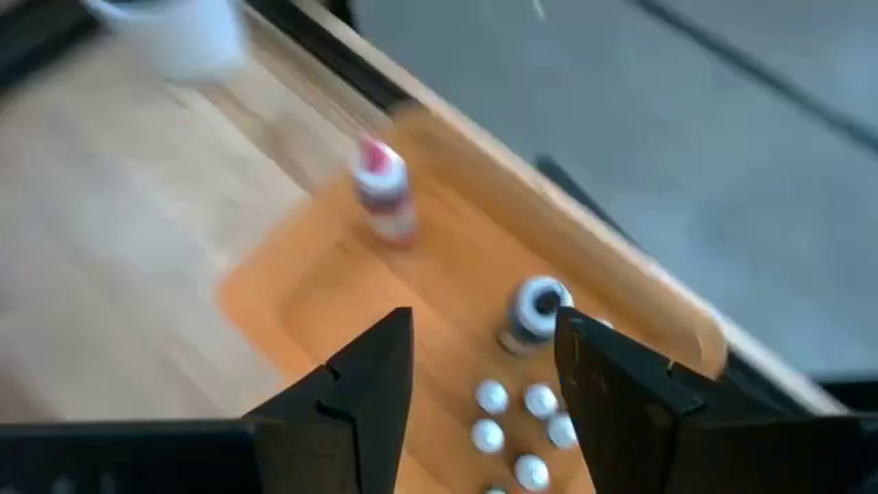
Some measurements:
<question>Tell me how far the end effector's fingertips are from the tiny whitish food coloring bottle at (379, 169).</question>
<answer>About 156 millimetres from the tiny whitish food coloring bottle at (379, 169).</answer>
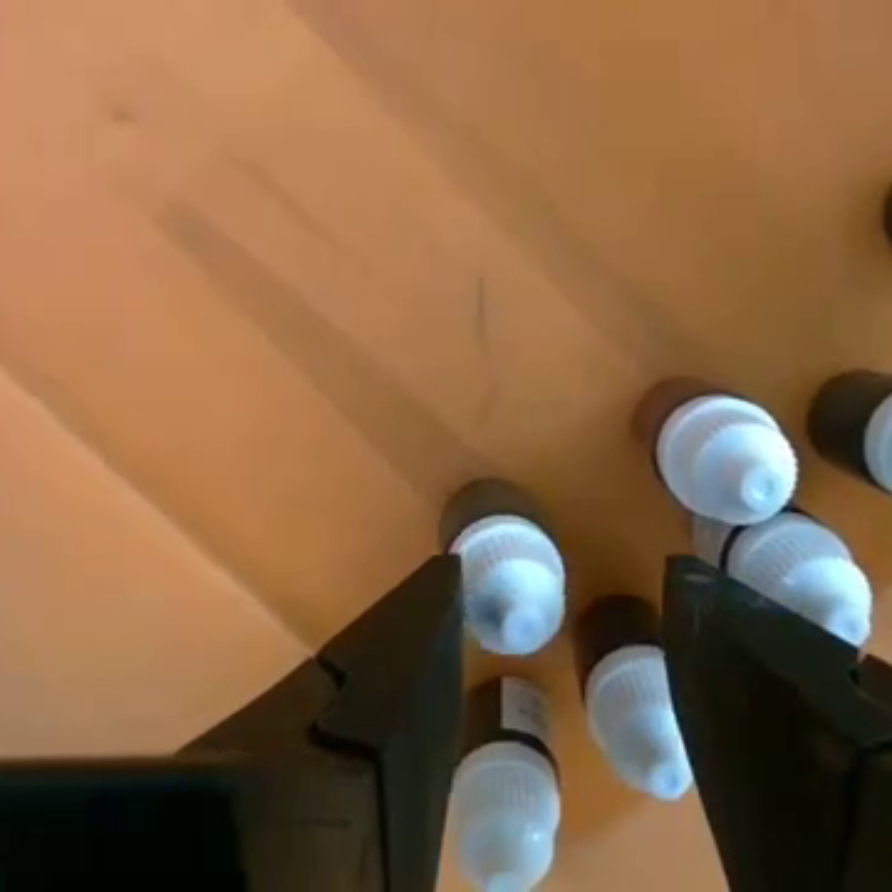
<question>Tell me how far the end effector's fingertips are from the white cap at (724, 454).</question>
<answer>About 27 millimetres from the white cap at (724, 454).</answer>
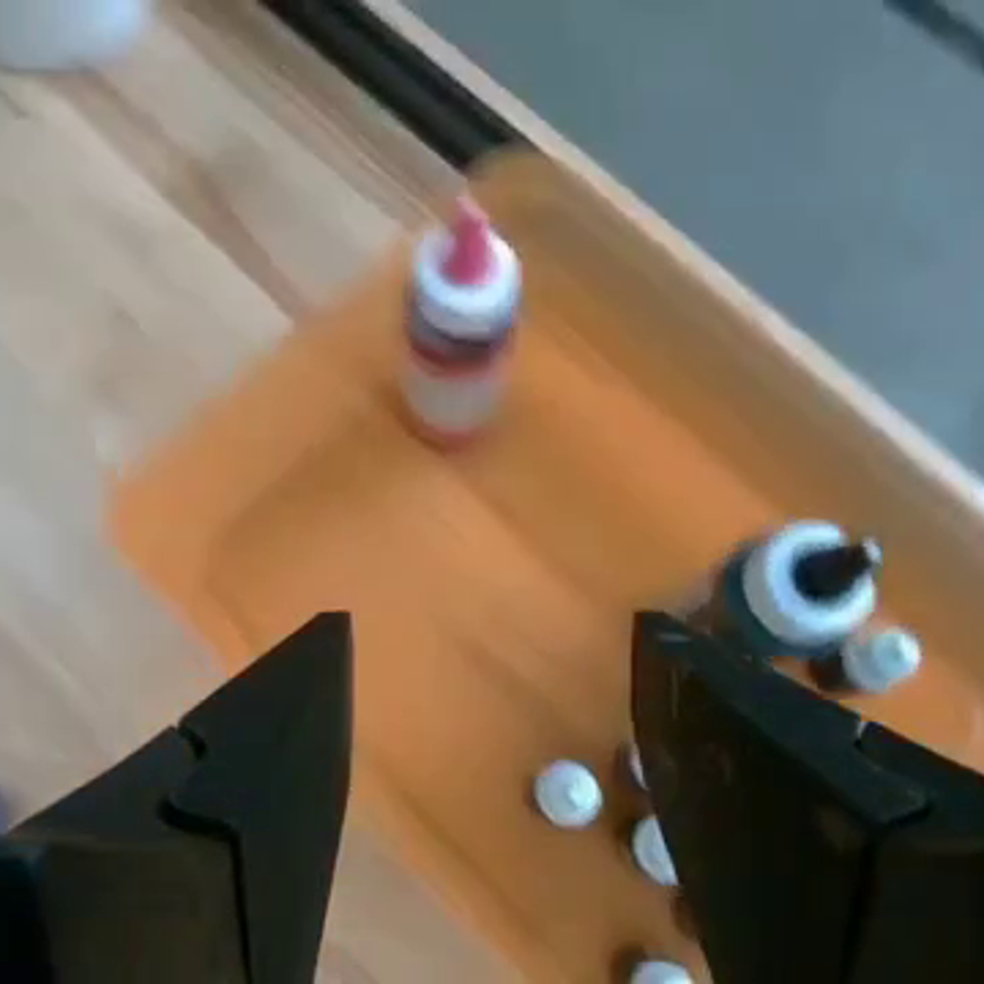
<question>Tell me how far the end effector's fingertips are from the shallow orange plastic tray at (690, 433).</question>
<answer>About 241 millimetres from the shallow orange plastic tray at (690, 433).</answer>
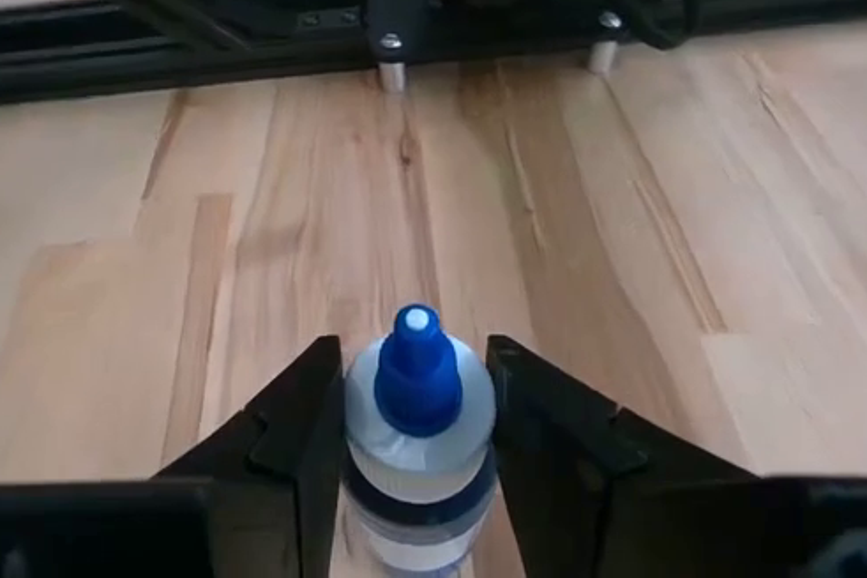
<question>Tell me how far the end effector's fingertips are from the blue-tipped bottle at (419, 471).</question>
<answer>About 24 millimetres from the blue-tipped bottle at (419, 471).</answer>
